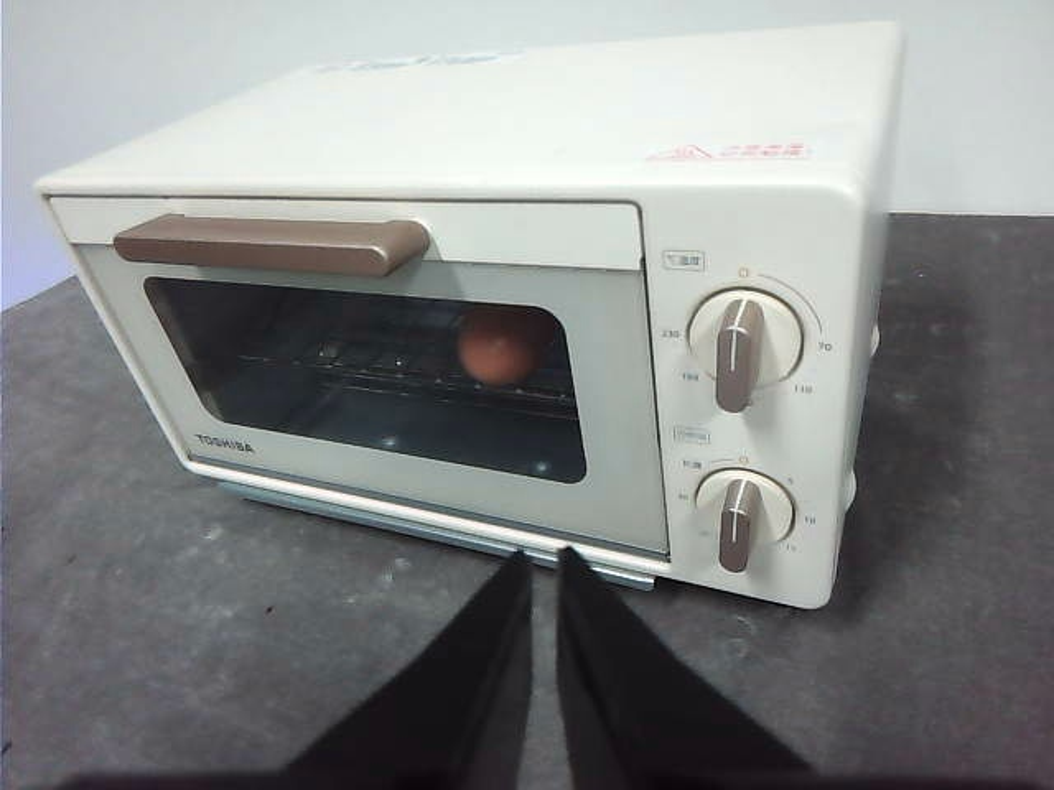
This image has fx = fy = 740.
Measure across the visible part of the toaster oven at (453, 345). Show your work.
Physical size ≈ 26.1 cm
Opposite edges: (439, 538), (474, 58)
Size in pixels = √((474 - 439)² + (538 - 58)²) = 481 px
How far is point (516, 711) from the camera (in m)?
0.099
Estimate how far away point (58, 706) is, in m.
0.349
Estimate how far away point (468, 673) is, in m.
0.082
